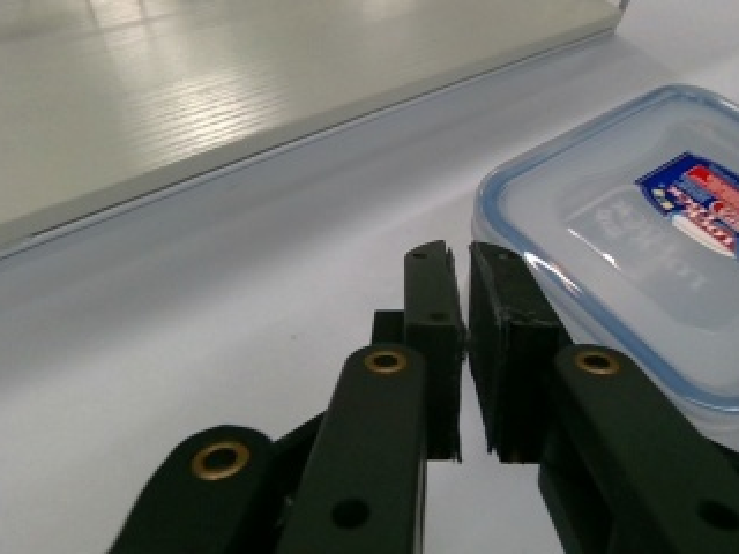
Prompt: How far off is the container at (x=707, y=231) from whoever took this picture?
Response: 5.0 inches

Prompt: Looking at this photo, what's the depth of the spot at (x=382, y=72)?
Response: 9.3 inches

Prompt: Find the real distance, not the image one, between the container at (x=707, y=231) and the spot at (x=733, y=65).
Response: 9.4 inches

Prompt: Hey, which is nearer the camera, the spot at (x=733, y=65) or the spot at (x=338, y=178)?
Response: the spot at (x=338, y=178)

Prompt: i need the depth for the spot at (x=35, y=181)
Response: 7.1 inches

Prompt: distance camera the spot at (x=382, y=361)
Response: 3.0 inches

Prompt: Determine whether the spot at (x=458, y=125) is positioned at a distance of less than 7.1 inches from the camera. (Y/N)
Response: N

